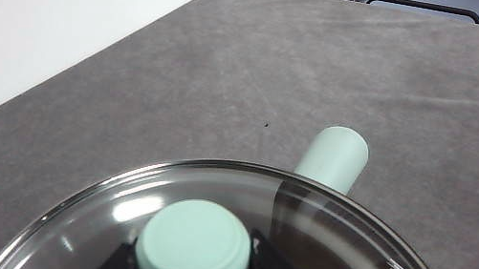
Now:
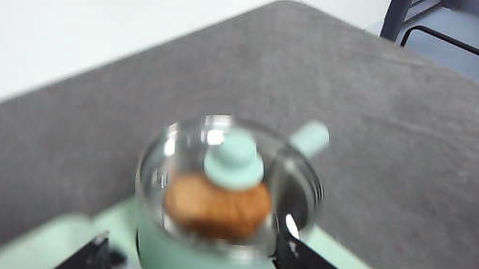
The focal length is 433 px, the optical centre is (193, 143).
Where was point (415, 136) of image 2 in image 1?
[455, 114]
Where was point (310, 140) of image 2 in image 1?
[338, 160]
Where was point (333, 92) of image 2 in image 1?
[320, 79]
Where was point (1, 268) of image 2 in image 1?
out of view
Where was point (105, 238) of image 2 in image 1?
on the gripper
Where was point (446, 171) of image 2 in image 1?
out of view
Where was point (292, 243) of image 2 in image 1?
on the gripper
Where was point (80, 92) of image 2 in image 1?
out of view
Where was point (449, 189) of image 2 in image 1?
out of view
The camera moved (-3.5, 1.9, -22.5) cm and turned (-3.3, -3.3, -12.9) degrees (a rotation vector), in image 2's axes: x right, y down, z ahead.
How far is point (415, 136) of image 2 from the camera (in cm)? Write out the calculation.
Match in image 1: (455, 114)
Lens distortion: small
Corrected for the turn = (455, 114) rotated by (3.3, 3.3, 12.9) degrees = (493, 152)
Parallax in x = 493 - 415 = 78 px
Pixels from centre = 493 - 193 = 300 px
Depth = (focal length * move right - pixels from centre * move ahead) / parallax = (433 * (-3.5) - 300 * (-22.5)) / 78 = (-1515.5 - (-6750)) / 78 = 5234.5 / 78 = 67.1 cm
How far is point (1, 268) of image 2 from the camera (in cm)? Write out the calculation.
Match in image 1: out of view, so can't triangulate
Depth ≈ 35.4 cm
